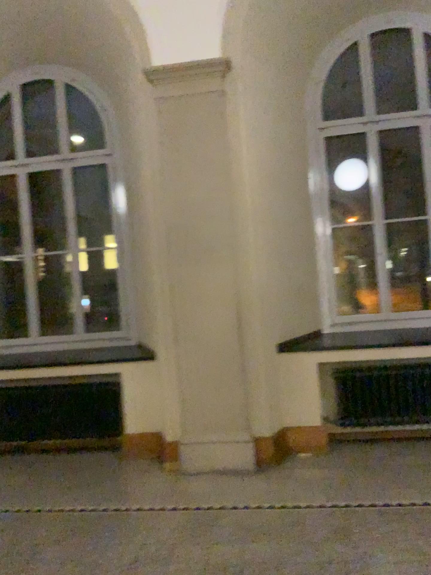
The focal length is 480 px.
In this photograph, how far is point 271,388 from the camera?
160 inches

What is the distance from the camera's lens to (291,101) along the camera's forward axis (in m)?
4.93

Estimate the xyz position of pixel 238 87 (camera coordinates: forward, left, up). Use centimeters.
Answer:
(405, -20, 163)

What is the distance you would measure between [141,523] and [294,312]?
7.73 feet

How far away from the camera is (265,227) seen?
4.22 m

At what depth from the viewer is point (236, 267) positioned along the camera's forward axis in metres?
3.90

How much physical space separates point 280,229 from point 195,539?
9.07ft

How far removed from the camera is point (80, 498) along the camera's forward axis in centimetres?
349

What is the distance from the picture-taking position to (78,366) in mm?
4477

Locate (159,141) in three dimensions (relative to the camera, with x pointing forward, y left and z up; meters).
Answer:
(3.96, 0.45, 1.15)

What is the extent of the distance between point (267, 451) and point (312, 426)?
20.7 inches

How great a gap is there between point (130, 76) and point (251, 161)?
4.34 feet

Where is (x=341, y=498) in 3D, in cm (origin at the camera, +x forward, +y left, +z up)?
(320, -84, -144)

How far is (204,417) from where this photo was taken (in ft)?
12.8

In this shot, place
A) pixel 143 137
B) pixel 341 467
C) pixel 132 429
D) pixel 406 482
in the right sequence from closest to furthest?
pixel 406 482 → pixel 341 467 → pixel 143 137 → pixel 132 429

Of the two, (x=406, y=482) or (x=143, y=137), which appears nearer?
(x=406, y=482)

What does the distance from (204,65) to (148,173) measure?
0.98m

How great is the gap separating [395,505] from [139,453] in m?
2.18

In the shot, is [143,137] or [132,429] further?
[132,429]

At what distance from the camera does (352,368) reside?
4430 mm

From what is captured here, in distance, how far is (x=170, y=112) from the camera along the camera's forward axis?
12.9 feet

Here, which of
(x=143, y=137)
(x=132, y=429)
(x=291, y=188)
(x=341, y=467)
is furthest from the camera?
(x=291, y=188)

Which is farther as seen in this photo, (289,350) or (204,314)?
(289,350)
